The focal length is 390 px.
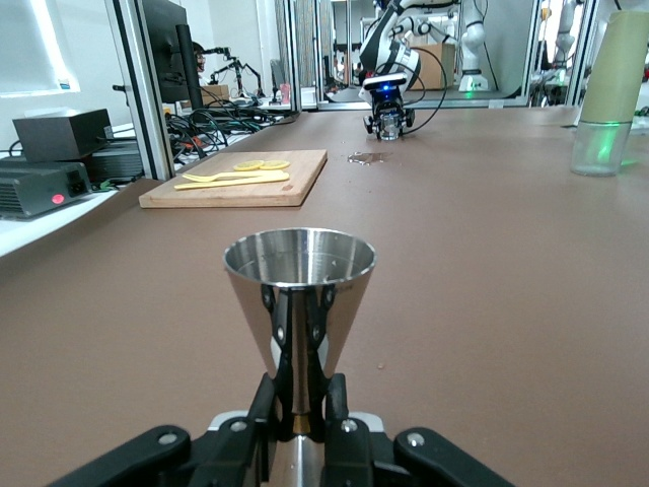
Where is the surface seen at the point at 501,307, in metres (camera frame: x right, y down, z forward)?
(0.133, 0.046, 0.300)

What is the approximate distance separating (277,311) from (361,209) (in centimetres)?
42.6

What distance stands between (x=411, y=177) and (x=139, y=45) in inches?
18.76

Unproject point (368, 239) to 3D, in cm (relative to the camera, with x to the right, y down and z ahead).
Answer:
(4.4, -0.9, 43.0)

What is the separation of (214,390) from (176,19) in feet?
4.745

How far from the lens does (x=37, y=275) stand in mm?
383

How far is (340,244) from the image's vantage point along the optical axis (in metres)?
0.144

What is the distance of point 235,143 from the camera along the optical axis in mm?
1079

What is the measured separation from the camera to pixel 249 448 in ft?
0.355

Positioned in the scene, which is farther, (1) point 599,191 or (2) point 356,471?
(1) point 599,191

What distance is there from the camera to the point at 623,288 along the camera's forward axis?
32.0cm

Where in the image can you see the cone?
[299,279]

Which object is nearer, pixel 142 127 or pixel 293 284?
pixel 293 284

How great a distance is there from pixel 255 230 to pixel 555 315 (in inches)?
12.60

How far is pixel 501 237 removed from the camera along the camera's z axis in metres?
0.423

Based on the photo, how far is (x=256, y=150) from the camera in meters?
0.967

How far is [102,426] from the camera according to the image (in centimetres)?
21.1

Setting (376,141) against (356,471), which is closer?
(356,471)
